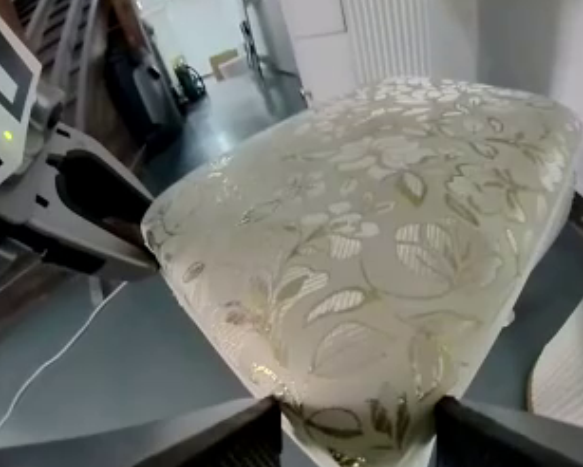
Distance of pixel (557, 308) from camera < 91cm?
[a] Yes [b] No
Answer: a
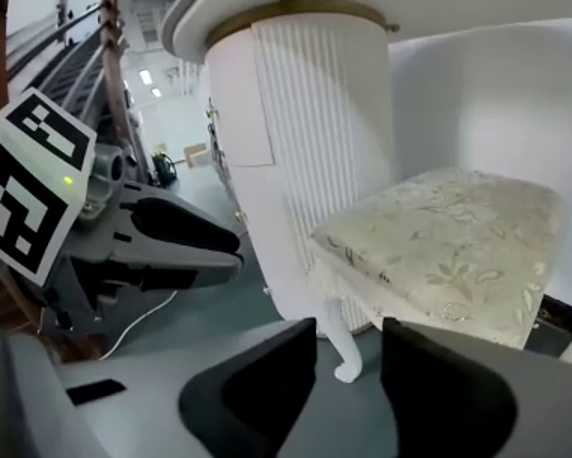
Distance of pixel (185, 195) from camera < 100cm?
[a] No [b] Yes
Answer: a
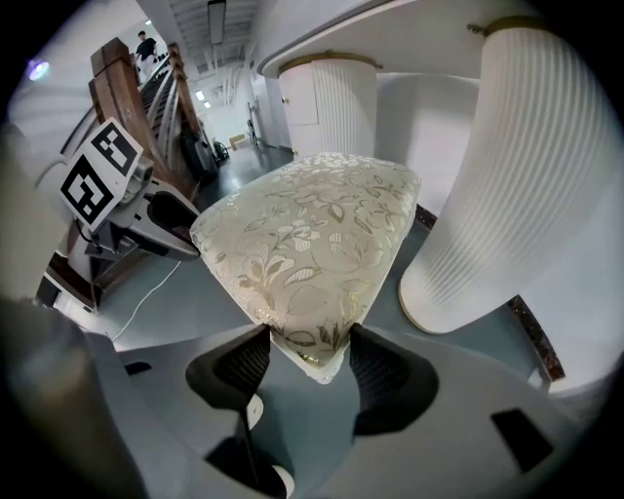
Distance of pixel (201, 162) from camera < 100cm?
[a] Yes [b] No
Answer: b
